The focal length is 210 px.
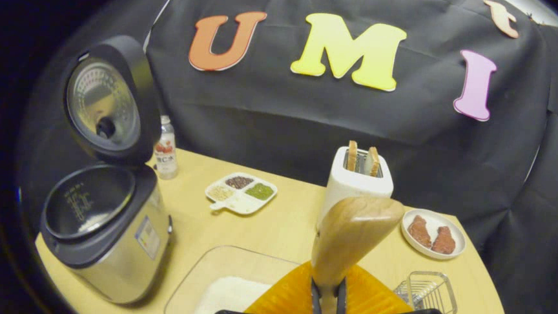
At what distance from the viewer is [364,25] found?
0.552 m

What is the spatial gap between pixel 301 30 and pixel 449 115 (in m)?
0.629

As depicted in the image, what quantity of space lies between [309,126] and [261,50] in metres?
0.373

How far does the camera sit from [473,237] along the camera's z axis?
1.958ft

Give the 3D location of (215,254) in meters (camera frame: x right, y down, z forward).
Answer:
(-0.129, 0.199, 0.341)

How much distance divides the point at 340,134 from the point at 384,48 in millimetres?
394

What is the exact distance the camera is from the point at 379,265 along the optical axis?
0.329 meters

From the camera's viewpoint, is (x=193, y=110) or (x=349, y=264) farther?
(x=193, y=110)

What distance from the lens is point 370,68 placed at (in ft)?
1.958

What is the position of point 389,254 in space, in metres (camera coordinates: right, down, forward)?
(0.233, 0.239, 0.356)

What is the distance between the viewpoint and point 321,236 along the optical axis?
3.25 inches

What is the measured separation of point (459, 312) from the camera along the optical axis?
16.2 centimetres

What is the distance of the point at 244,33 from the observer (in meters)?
0.646

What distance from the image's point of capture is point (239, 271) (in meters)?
0.311

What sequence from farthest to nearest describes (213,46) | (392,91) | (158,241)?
1. (213,46)
2. (392,91)
3. (158,241)

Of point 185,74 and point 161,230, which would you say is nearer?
point 161,230

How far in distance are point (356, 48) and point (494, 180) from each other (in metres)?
0.825

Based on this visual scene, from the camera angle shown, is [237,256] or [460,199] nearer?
[237,256]

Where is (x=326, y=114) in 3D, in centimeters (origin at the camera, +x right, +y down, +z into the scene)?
(15.5, -16.5, 68.1)

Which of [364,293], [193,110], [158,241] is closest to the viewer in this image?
[364,293]

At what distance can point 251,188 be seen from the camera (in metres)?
0.559

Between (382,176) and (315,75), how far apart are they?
0.460 metres

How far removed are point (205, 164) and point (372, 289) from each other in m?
0.688
